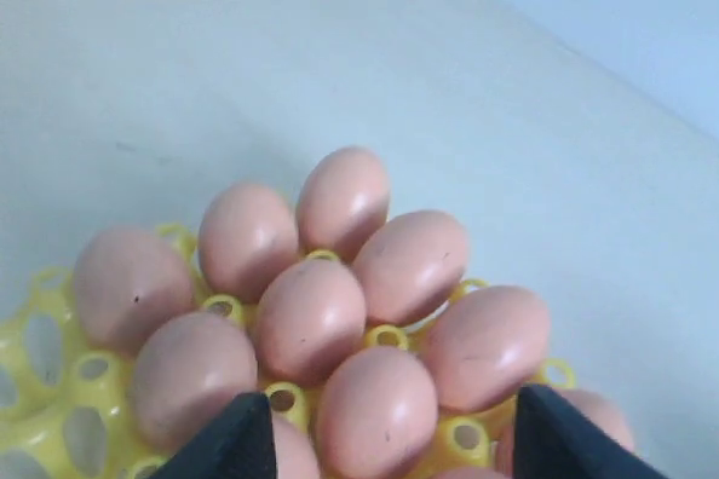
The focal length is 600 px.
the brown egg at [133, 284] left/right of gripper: Left.
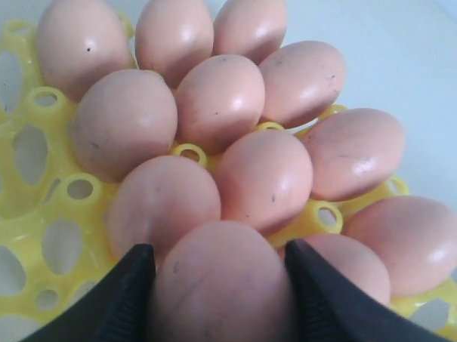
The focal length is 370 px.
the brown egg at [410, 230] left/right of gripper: Right.
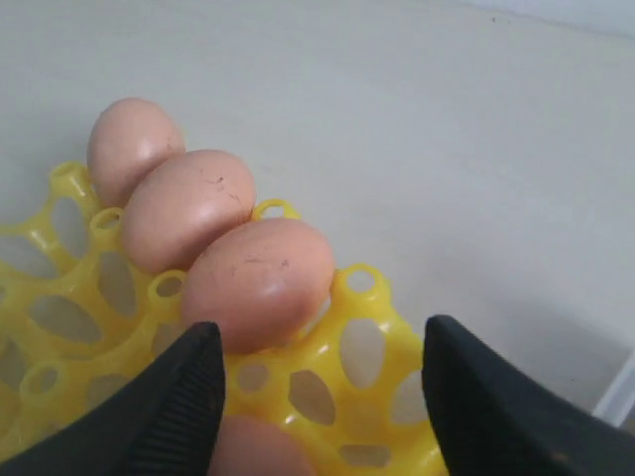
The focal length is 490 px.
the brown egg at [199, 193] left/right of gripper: Left.
